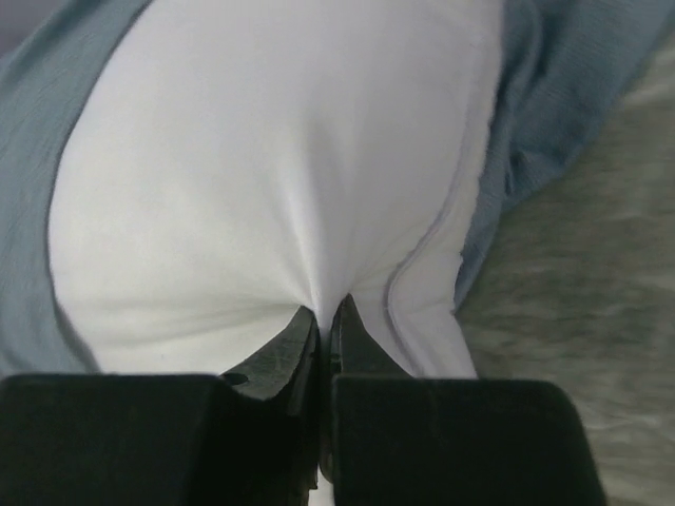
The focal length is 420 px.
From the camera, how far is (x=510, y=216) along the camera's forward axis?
276 millimetres

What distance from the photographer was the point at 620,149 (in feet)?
0.791

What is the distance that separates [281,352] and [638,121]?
9.96 inches

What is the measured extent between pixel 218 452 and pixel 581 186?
0.273 metres

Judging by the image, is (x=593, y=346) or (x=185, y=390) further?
(x=593, y=346)

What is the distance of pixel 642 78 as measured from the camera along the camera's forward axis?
235 mm

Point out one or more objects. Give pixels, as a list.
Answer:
- white cover (274,159)

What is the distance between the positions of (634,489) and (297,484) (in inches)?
10.27

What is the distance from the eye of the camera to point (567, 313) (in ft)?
0.852

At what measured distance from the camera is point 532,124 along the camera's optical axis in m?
0.244

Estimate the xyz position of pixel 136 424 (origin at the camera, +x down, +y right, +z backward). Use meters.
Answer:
(0.013, -0.016, -0.031)

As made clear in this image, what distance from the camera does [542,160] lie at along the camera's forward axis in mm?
249

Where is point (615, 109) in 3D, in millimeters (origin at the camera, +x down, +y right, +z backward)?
(-84, 159, -242)

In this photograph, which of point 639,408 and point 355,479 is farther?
point 639,408

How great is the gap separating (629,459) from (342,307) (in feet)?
0.765

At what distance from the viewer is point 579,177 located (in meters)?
0.253

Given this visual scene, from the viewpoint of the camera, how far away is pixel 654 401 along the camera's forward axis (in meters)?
0.237

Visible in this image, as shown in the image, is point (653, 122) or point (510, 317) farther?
point (510, 317)
